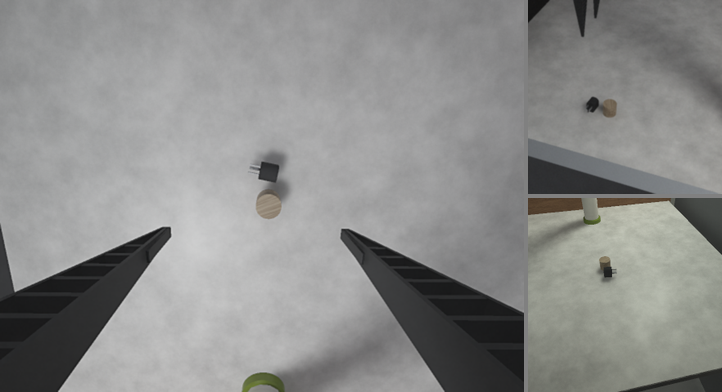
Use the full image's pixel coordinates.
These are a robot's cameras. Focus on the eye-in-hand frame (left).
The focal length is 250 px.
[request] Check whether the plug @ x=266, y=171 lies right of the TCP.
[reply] yes
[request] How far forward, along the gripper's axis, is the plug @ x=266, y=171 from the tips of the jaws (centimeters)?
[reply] About 25.1 centimeters, forward only.
